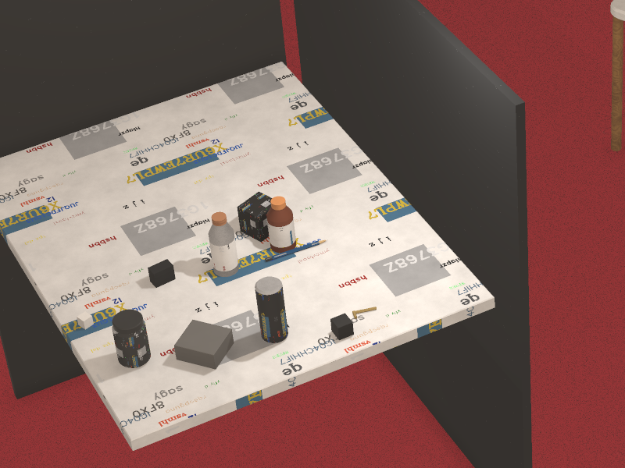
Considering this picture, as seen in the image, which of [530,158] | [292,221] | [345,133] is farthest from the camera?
[530,158]

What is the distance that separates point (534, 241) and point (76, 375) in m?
1.229

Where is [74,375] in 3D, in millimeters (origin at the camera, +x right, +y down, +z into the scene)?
(-585, 349, 4910)

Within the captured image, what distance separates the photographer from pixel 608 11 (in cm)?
598.2

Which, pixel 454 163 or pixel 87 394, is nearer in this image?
pixel 454 163

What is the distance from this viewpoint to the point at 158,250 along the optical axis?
4.153 m

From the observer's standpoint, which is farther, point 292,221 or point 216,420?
point 216,420

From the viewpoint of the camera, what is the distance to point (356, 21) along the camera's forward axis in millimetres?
4279

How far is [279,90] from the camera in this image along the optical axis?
4.571m

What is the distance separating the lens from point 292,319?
3950mm

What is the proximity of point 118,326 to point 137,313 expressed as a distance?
0.158 ft

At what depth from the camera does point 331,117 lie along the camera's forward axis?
14.669ft

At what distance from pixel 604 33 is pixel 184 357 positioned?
2.448m

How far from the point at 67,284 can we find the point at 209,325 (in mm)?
367

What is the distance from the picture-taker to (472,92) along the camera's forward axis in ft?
12.600

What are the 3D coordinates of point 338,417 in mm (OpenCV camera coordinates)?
(62, 435, 4728)

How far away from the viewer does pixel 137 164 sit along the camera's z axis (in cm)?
439.5
